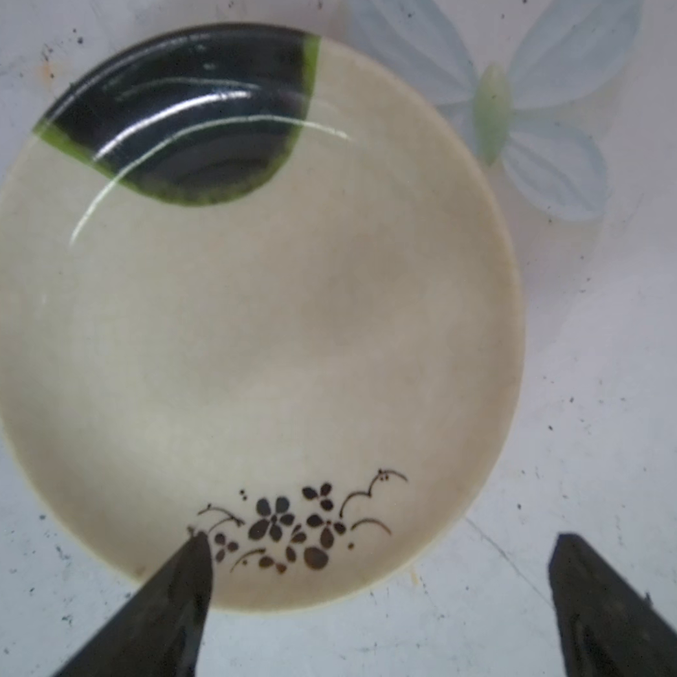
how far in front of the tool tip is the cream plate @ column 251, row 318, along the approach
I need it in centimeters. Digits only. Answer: 6.3
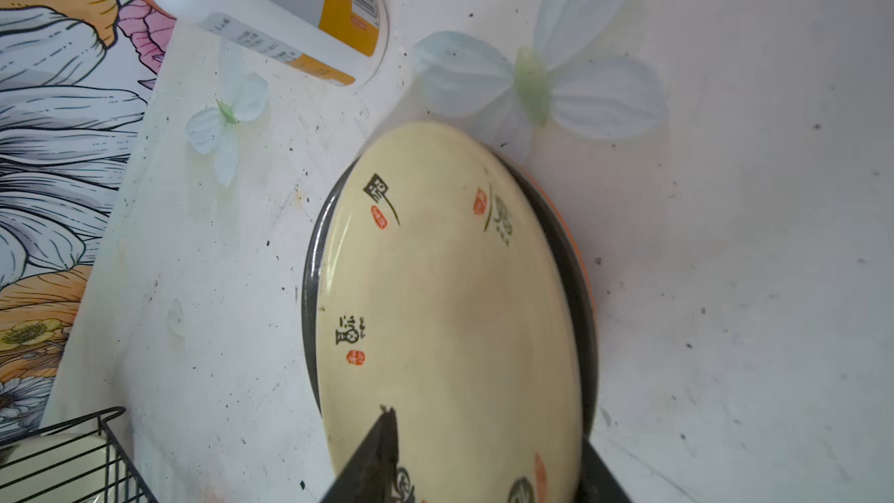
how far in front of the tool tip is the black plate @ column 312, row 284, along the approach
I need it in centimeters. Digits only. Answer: 8.4
